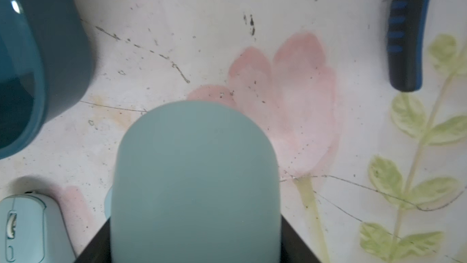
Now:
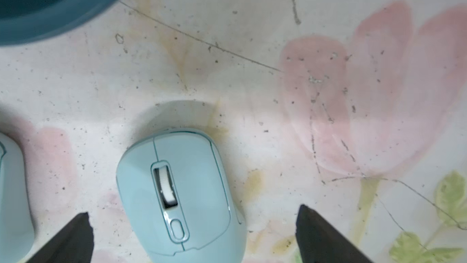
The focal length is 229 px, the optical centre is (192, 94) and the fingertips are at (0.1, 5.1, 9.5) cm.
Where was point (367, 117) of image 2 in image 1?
[270, 130]
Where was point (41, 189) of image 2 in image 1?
[74, 230]
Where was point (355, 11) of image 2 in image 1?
[222, 63]
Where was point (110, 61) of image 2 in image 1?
[90, 136]
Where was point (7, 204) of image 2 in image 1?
[53, 241]
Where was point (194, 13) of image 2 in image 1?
[125, 96]
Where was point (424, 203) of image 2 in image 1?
[367, 191]
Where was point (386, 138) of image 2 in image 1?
[295, 142]
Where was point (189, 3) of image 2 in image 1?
[120, 91]
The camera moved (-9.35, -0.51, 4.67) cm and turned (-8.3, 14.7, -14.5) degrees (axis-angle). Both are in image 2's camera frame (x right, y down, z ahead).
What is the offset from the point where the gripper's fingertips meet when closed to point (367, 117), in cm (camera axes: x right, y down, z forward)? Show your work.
Match in image 1: (270, 130)
Lens distortion: small
Without the rotation = (270, 130) rotated by (8.3, -14.7, 14.5) degrees = (202, 106)
Disparity in x = 202 - 367 = -165 px
Pixels from centre = 202 - 192 = 10 px
Depth = (focal length * move right - pixels from centre * move ahead) / disparity = (229 * (-9.35) - 10 * 4.67) / (-165) = (-2141.15 - 46.7) / (-165) = -2187.85 / (-165) = 13.3 cm
Right of the camera = (x - centre x) * depth / focal length = (367 - 192) * 13.3 / 229 = 10.2 cm
Down from the camera = (y - centre y) * depth / focal length = (117 - 94) * 13.3 / 229 = 1.3 cm
From the fingertips = (right, down, depth) - fingertips = (10.2, 1.3, 13.3) - (0.1, 5.1, 9.5) = (10.1, -3.8, 3.8) cm
Would closing now pinch that exact spot? no
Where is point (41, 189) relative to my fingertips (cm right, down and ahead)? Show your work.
Match in image 1: (74, 230)
Lens distortion: small
Without the rotation = (74, 230) rotated by (8.3, -14.7, 14.5) degrees = (-34, 166)
Disparity in x = -34 - 41 = -75 px
Pixels from centre = -34 - 192 = -226 px
Depth = (focal length * move right - pixels from centre * move ahead) / disparity = (229 * (-9.35) - (-226) * 4.67) / (-75) = (-2141.15 - (-1055.42)) / (-75) = -1085.73 / (-75) = 14.5 cm
Right of the camera ≈ -9.6 cm
Down from the camera ≈ 5.6 cm
From the fingertips = (right, down, depth) - fingertips = (-9.6, 5.6, 14.5) - (0.1, 5.1, 9.5) = (-9.7, 0.5, 5.0) cm
Would closing now pinch that exact spot? no
